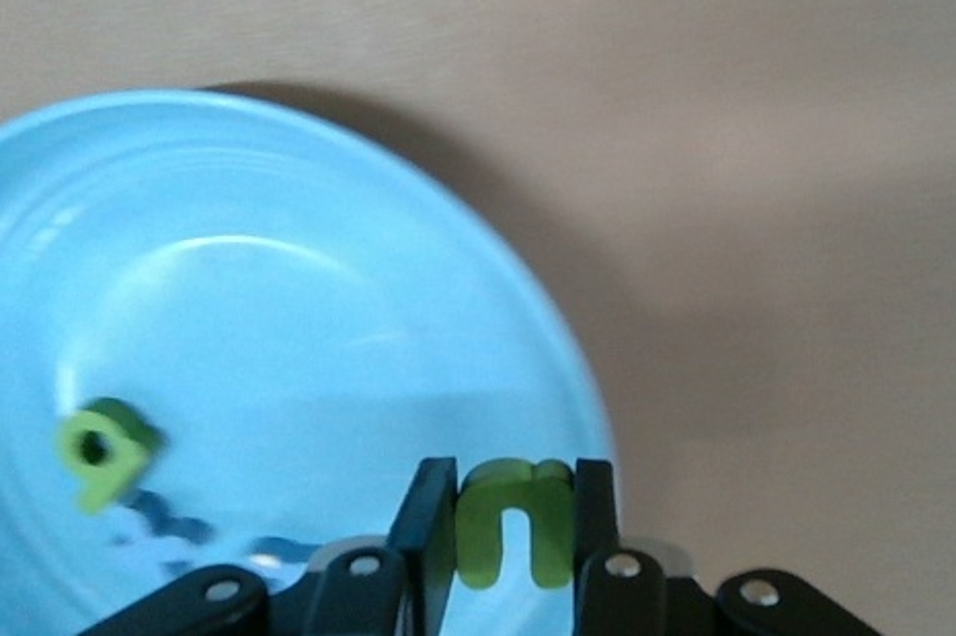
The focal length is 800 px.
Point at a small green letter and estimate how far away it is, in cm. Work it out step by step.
Location: (107, 442)
Edges: (67, 418), (132, 483)
Apparent size = sqrt((132 - 67)^2 + (483 - 418)^2) = 92 px
Actual size: about 2.5 cm
Distance = focal length * actual size / apparent size = 800 * 2.5 / 92 = 21.7 cm
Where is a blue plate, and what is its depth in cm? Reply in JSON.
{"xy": [216, 261], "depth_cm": 20.8}
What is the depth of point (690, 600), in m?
0.12
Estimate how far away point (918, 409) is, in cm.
20.4
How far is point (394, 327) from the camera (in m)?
0.21
